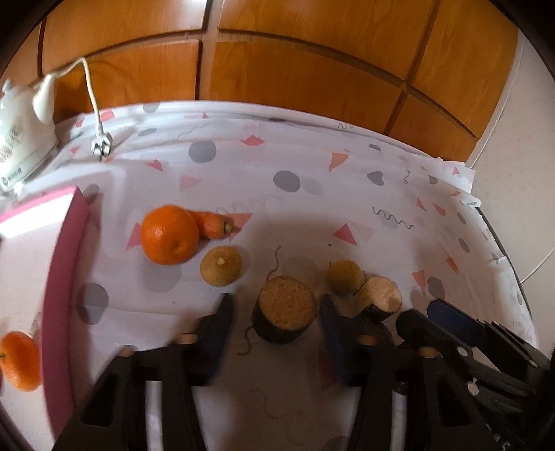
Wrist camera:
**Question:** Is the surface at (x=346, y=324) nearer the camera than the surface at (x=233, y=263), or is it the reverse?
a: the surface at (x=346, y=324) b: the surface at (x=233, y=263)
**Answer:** a

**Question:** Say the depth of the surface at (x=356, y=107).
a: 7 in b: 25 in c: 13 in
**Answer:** c

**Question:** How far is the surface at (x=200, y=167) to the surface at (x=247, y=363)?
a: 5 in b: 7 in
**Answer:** b

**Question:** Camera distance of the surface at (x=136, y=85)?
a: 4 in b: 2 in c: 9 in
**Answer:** c

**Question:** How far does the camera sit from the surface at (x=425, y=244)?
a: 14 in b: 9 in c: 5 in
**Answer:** b

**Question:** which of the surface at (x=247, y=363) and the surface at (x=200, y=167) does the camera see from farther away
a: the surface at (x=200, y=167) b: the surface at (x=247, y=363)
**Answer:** a

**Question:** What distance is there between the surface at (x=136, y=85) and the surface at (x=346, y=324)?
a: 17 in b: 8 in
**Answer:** a

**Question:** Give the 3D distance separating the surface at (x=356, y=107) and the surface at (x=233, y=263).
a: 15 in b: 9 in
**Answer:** a

